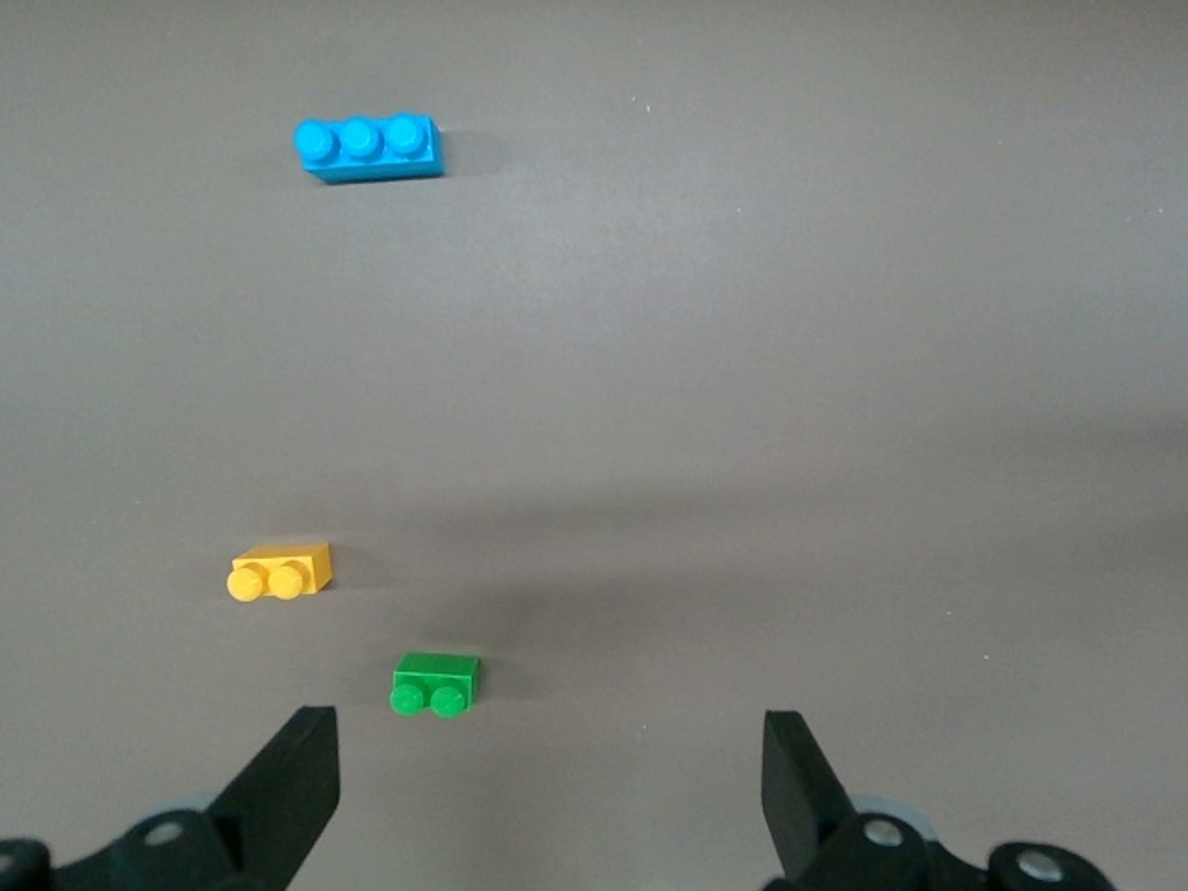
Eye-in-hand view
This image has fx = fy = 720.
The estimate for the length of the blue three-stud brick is 10 cm.
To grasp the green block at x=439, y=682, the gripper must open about 7 cm.
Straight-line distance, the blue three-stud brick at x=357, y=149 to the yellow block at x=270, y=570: 32 cm.
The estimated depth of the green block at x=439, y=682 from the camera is 57 cm.
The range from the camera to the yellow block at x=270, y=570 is 56 cm.
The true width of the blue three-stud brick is 4 cm.
